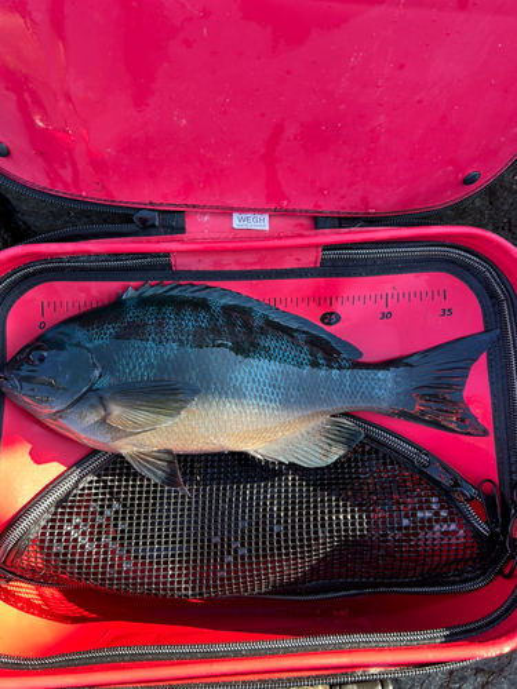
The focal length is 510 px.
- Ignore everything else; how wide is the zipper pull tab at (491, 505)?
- 0.5 inches.
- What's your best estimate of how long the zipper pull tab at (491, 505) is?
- 1.9 inches.
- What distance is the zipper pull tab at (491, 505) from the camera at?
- 16.9 inches.
